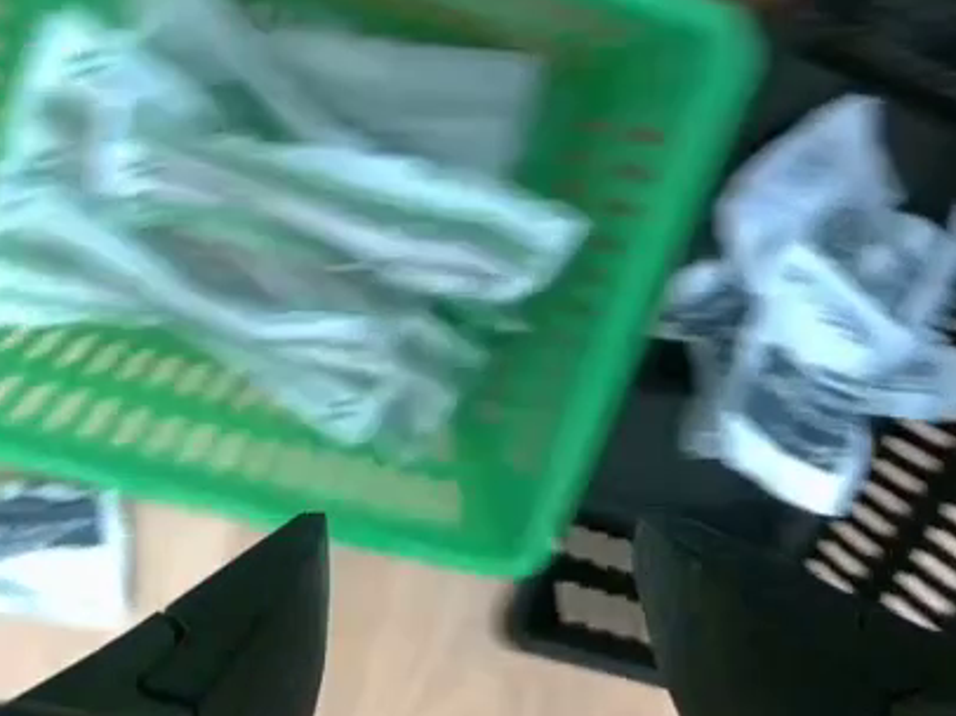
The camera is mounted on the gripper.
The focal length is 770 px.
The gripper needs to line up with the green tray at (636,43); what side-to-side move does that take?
3.0 centimetres to the right.
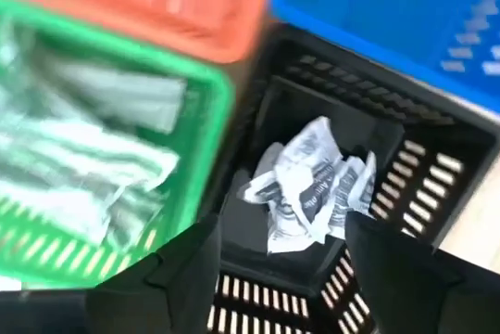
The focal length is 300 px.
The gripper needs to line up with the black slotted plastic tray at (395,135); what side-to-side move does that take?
7.0 centimetres to the right.
